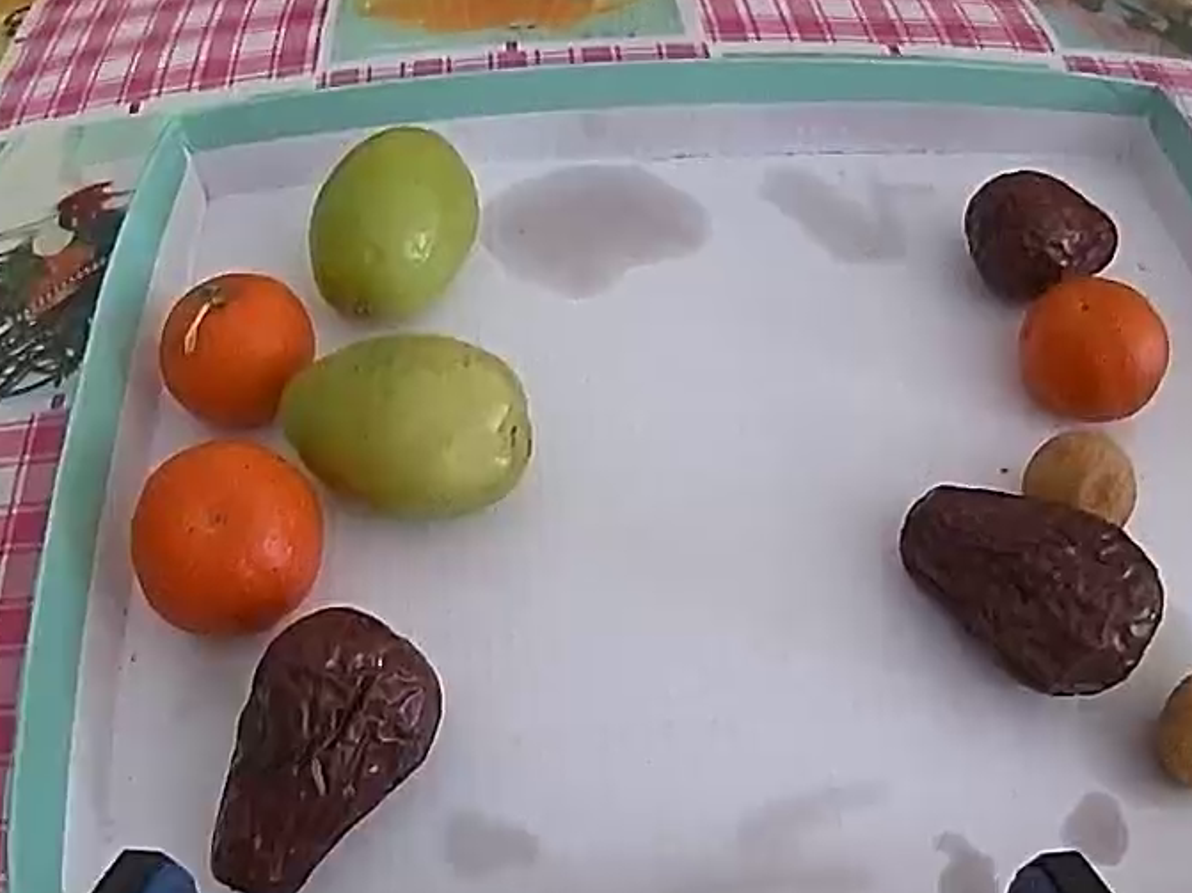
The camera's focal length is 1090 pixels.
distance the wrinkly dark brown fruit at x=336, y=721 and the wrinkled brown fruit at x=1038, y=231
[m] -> about 0.197 metres
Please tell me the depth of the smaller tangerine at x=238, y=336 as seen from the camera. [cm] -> about 22.3 centimetres
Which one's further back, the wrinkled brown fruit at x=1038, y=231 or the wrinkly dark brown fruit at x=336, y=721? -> the wrinkled brown fruit
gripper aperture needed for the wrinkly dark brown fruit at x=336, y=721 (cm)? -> about 3.0 centimetres
